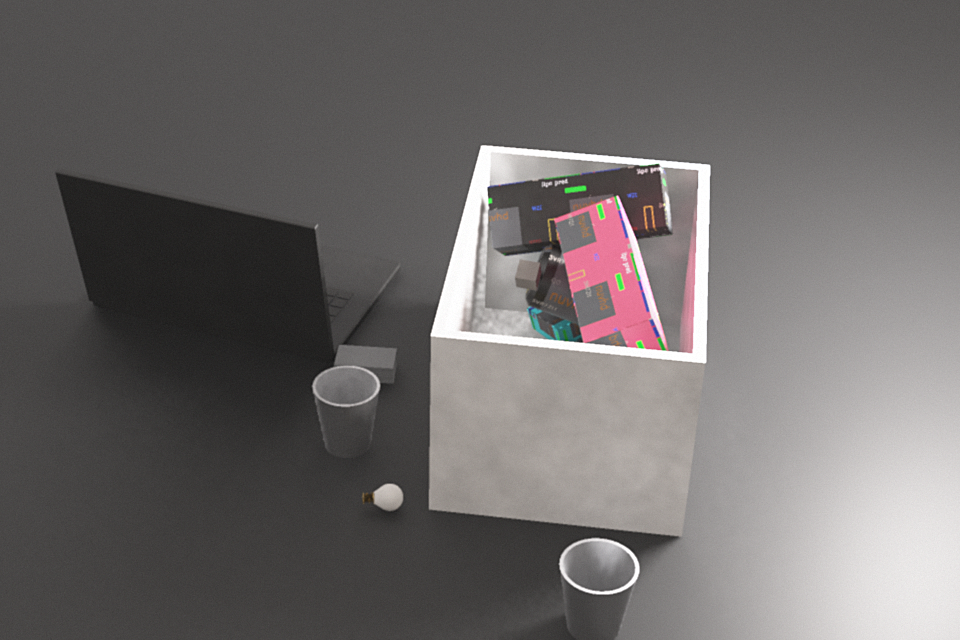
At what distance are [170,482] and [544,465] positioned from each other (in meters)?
0.396

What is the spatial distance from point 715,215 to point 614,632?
80.4 centimetres

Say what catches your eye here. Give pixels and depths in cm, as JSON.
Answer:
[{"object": "block", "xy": [528, 274], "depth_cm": 168.7}]

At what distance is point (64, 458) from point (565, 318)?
0.558m

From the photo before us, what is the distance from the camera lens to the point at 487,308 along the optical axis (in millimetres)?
1933

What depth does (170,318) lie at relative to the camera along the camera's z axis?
188.2 cm

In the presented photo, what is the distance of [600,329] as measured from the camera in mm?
1533

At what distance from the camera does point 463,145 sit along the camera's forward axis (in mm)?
2274

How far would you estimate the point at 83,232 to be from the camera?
1831mm

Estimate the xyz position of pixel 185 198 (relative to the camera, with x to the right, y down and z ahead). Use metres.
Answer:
(-0.323, -0.133, 1.737)

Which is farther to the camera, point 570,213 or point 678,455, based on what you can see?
point 570,213

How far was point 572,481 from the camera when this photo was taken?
1.589m

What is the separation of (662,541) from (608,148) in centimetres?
82.2

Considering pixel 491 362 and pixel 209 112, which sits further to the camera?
pixel 209 112

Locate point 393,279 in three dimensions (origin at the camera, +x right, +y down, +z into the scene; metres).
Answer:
(-0.108, -0.051, 1.978)

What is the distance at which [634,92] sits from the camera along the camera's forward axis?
2427mm

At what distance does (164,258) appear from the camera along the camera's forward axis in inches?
71.36
